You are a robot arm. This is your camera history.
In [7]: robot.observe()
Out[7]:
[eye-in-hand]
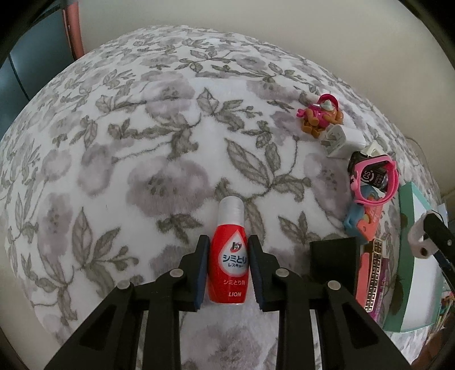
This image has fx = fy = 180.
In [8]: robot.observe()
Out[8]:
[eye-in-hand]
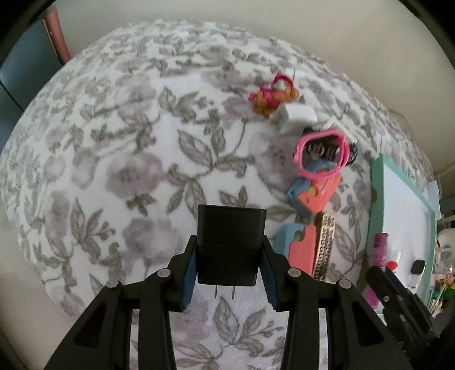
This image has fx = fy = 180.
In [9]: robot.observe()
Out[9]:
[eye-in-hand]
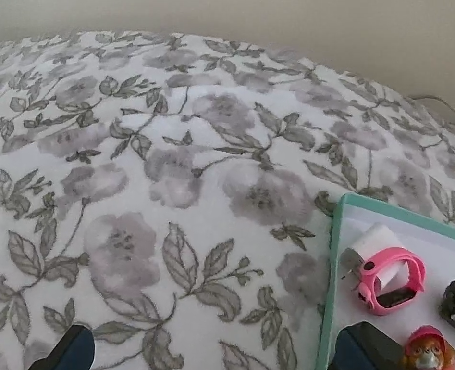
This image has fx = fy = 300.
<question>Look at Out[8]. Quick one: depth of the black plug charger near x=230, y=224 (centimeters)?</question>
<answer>Roughly 10.0 cm from the viewpoint.</answer>
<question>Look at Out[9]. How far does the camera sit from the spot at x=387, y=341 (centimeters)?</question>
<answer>Roughly 15.4 cm.</answer>
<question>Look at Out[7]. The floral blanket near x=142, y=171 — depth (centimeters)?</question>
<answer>Roughly 14.3 cm from the viewpoint.</answer>
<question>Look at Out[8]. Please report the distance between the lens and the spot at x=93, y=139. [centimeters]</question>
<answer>It's roughly 18.1 cm from the lens.</answer>
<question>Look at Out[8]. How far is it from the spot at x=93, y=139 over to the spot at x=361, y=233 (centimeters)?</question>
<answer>I get 38.8 cm.</answer>
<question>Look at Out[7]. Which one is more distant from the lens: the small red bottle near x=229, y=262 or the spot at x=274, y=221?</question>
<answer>Looks like the spot at x=274, y=221.</answer>
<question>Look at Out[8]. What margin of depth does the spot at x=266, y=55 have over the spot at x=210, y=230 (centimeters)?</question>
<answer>That's about 16.6 cm.</answer>
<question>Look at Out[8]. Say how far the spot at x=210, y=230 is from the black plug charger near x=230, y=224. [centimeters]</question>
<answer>approx 1.2 cm</answer>
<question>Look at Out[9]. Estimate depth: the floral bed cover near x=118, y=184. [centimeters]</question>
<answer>The camera is 25.7 cm from the floral bed cover near x=118, y=184.</answer>
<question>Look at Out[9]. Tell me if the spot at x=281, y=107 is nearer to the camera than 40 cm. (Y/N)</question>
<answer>Y.</answer>
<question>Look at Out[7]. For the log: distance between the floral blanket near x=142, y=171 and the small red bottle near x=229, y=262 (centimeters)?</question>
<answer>approx 10.8 cm</answer>
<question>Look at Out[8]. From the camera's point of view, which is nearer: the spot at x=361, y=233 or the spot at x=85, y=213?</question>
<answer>The spot at x=85, y=213, by the look of it.</answer>
